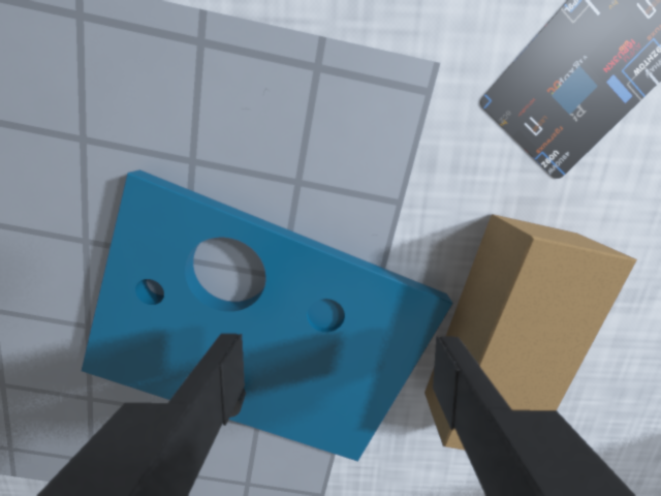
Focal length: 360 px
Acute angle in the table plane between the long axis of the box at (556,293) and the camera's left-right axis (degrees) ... 78 degrees
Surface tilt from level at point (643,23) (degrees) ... 0 degrees
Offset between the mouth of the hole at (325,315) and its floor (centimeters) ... 0.4cm
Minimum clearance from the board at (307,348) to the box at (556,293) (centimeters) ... 0.7cm
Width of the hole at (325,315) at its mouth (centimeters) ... 1.9cm
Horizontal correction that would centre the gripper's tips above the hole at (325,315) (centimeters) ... 0.7cm
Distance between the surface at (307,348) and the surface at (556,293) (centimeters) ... 11.5cm
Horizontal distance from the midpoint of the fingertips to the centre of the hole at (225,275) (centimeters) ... 5.9cm
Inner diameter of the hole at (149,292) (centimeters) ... 1.4cm
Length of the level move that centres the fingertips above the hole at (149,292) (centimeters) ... 9.3cm
